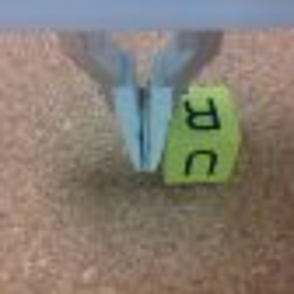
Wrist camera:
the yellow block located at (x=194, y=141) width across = 3 cm
